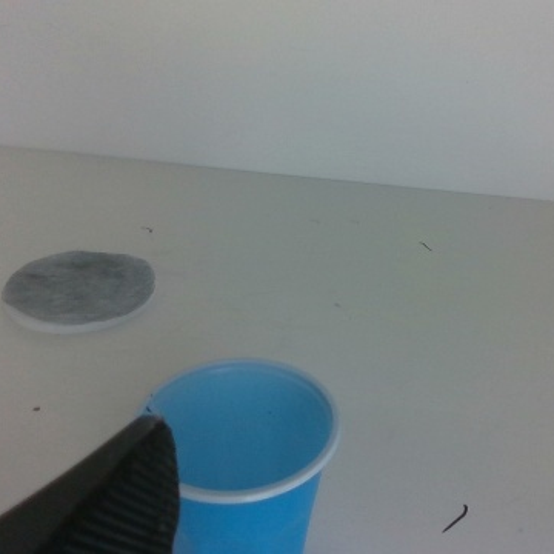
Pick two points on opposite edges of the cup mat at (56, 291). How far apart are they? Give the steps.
Real size ≈ 9.0 cm
Edges: (2, 291), (153, 291)
Apparent size = 153 - 2 = 151 px
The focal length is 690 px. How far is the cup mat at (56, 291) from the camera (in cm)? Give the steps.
Depth = focal length * real size / apparent size = 690 * 9.0 / 151 = 41.1 cm
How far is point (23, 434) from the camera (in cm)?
33.3
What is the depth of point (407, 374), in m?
0.393
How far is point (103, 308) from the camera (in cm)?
42.3
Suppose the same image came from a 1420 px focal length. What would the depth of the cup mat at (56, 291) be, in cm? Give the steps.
Depth = focal length * real size / apparent size = 1420 * 9.0 / 151 = 84.6 cm
